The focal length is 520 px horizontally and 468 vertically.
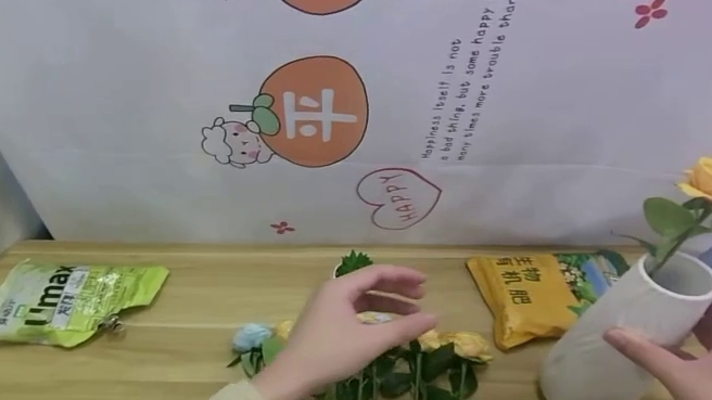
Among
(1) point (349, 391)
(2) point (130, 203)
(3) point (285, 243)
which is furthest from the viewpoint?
(3) point (285, 243)

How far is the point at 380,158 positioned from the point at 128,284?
0.375 meters

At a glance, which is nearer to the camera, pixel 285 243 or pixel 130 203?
pixel 130 203

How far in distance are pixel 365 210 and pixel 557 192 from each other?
0.253 meters

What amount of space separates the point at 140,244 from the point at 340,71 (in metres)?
0.446

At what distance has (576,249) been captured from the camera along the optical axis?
2.647 feet

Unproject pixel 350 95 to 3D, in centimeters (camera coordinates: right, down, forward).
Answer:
(-0.7, -12.6, 56.7)

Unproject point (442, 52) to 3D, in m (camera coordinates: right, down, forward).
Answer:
(0.085, -0.164, 0.529)

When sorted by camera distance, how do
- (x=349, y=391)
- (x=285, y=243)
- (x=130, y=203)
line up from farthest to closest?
(x=285, y=243)
(x=130, y=203)
(x=349, y=391)

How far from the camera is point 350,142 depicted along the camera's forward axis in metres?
0.613

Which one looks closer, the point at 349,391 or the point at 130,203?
the point at 349,391

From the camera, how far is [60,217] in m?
0.719

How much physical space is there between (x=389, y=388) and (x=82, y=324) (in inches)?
15.12

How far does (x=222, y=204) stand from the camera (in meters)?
0.702

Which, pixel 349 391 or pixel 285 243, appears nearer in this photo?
pixel 349 391

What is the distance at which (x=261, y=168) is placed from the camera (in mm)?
646

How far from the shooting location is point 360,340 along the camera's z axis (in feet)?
1.368

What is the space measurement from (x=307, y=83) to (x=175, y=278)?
1.188ft

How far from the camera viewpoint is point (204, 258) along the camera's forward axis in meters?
0.746

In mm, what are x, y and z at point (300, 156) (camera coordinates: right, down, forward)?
(-68, -59, 622)

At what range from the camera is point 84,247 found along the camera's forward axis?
75.3cm

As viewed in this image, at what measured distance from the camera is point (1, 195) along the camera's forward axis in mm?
675

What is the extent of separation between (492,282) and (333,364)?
358mm
